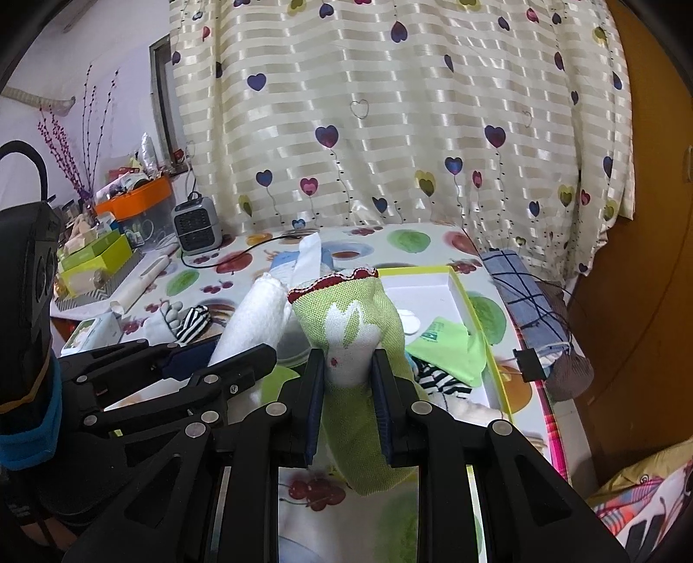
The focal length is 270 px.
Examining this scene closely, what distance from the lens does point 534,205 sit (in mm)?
609

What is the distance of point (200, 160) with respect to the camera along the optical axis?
58.0 centimetres

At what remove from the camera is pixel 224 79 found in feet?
1.568

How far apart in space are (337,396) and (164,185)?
0.918m

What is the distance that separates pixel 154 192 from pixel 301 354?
0.793m

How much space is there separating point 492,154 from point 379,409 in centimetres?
75.1

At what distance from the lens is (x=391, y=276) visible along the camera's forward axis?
383 mm

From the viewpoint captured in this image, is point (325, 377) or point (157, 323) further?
point (157, 323)

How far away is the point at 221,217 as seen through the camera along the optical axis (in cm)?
68.8

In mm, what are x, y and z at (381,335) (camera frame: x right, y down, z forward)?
(16, 20, 118)

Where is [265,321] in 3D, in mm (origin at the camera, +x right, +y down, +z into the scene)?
(-47, 18, 151)

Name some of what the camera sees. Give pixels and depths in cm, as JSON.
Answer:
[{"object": "rolled green cloth", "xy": [351, 333], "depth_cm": 11.1}, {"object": "yellow-rimmed box", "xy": [466, 305], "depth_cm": 30.8}]

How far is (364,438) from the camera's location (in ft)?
0.346

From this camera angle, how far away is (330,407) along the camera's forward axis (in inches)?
4.43

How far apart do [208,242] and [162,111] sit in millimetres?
572

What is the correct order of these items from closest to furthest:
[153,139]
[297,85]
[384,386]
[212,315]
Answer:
1. [384,386]
2. [212,315]
3. [297,85]
4. [153,139]

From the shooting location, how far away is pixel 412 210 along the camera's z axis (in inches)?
27.41

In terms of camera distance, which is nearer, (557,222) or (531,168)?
(531,168)
